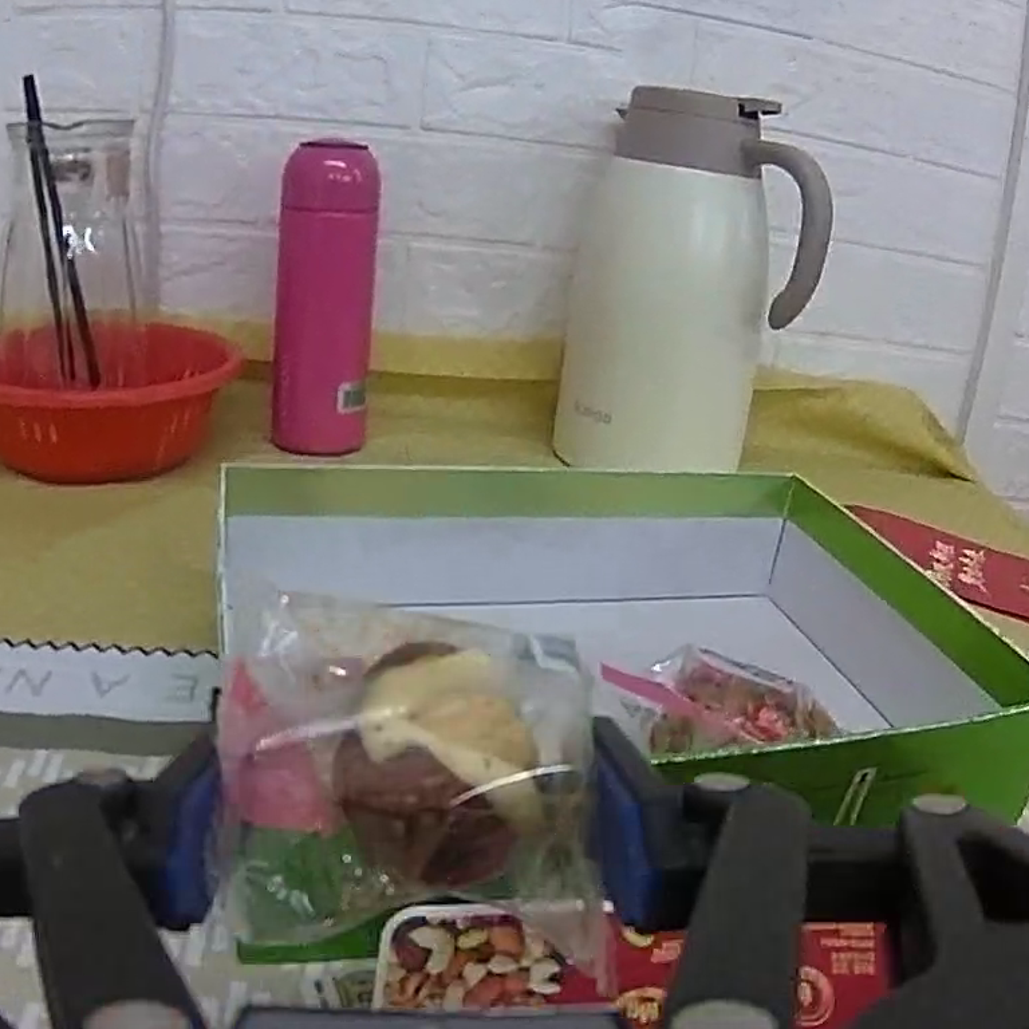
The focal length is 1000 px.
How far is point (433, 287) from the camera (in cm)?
70.5
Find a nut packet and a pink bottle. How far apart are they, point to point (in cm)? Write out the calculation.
Nut packet: at (401, 755), depth ≈ 13.0 cm
Pink bottle: at (334, 186), depth ≈ 58.8 cm
Difference in the image plane ≈ 23.0 cm
Depth difference = 58.8 - 13.0 = 45.8 cm
Straight-line distance = sqrt(difference in the image plane^2 + depth difference^2) = sqrt(23.0^2 + 45.8^2) = 51.3 cm
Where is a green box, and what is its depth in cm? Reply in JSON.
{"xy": [639, 567], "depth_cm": 47.4}
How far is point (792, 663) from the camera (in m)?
0.438
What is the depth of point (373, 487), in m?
0.431
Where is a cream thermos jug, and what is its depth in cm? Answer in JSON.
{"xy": [669, 295], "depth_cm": 60.2}
